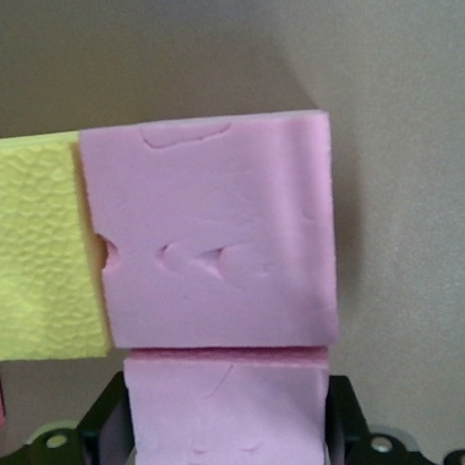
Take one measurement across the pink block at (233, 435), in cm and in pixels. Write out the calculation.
True size: about 5.5 cm
Opposite edges: (135, 435), (323, 435)
Size in the image = 323 - 135 = 188 px
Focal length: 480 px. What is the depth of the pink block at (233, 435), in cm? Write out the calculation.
Depth = focal length * true size / size in the image = 480 * 5.5 / 188 = 14.0 cm
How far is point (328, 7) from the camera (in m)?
0.155
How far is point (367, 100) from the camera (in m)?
0.161
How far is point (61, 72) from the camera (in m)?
0.170
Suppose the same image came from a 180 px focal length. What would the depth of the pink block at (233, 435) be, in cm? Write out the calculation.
Depth = focal length * true size / size in the image = 180 * 5.5 / 188 = 5.3 cm
